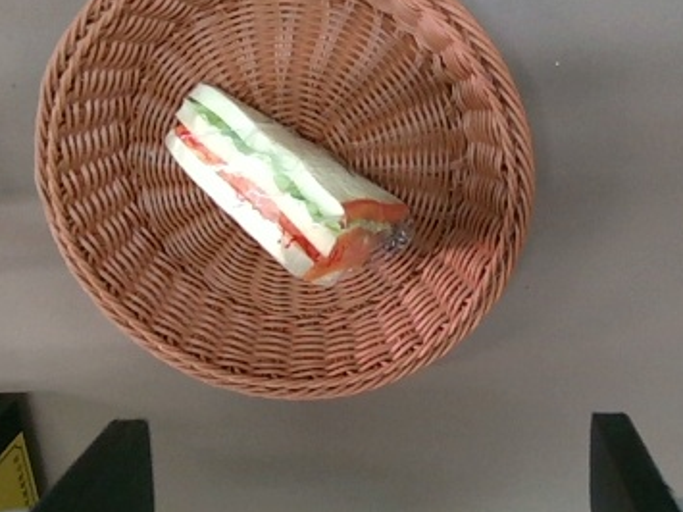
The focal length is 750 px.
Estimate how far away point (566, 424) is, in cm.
54.4
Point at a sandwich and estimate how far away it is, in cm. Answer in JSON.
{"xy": [283, 185], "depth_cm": 39.7}
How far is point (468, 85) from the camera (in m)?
0.444
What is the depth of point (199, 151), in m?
0.439
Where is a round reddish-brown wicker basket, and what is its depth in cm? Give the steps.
Position in the image: (129, 260)
Edge pixels: (35, 162), (531, 162)
Span in the image = 531 - 35 = 496 px
Actual span ~ 29.7 cm
Distance = focal length * actual span / span in the image = 750 * 29.7 / 496 = 44.9 cm
